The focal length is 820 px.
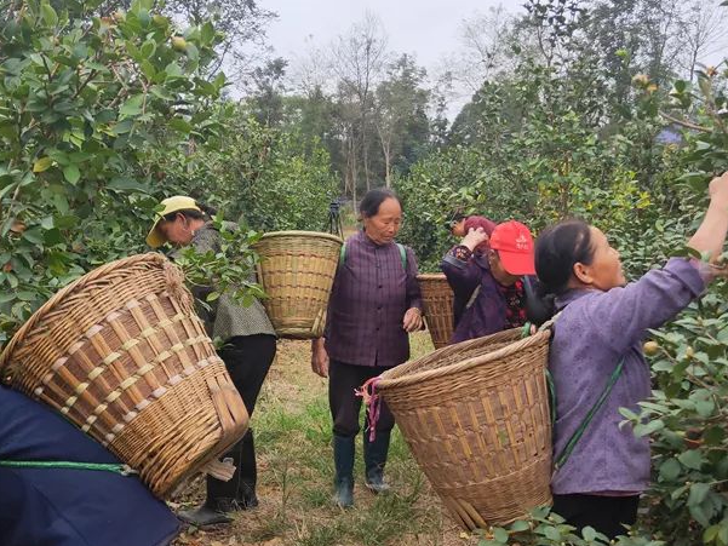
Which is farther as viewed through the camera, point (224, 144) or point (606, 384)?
point (224, 144)

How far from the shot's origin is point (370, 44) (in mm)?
33825

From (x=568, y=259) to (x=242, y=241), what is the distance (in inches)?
53.3

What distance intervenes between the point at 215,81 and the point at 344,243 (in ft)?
5.76

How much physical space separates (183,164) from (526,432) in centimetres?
352

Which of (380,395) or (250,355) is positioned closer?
(380,395)

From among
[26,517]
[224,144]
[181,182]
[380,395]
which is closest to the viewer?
[26,517]

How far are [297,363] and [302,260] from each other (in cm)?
480

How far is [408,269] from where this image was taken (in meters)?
4.27

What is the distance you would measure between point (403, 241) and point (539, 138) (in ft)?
20.6

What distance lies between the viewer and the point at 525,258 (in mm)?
3102

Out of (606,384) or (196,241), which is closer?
(606,384)

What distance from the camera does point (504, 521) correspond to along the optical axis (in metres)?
2.06

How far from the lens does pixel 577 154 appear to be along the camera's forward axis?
4.89 metres

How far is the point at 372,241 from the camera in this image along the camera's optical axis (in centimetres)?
420

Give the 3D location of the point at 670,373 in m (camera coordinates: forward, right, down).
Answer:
(1.76, 0.67, 0.22)

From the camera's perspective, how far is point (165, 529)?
6.03ft

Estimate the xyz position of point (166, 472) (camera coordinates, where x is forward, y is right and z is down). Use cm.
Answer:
(178, -44, 44)

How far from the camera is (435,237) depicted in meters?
11.0

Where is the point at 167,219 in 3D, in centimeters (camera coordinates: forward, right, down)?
(332, -79, -21)

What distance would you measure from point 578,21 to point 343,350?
3192 millimetres

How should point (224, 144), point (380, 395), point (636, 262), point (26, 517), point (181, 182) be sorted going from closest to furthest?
point (26, 517) < point (380, 395) < point (636, 262) < point (181, 182) < point (224, 144)

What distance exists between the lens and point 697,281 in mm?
1896
